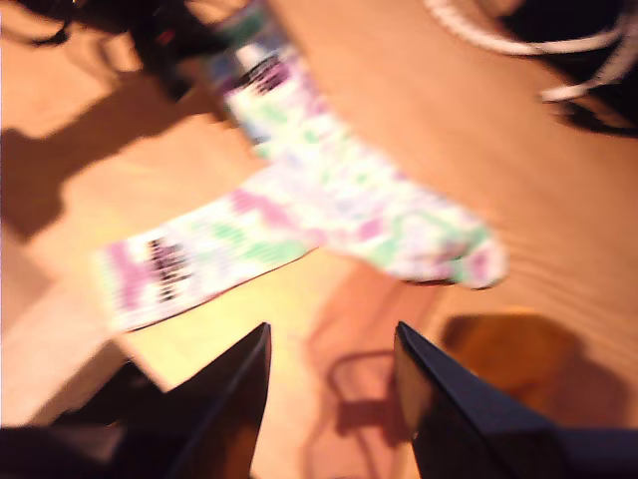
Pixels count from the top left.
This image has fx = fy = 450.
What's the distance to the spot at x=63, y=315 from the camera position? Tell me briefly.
I'd estimate 37.5 centimeters.
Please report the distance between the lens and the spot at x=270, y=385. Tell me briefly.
Somewhere near 35.7 centimeters.
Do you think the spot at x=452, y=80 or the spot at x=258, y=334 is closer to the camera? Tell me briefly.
The spot at x=258, y=334.
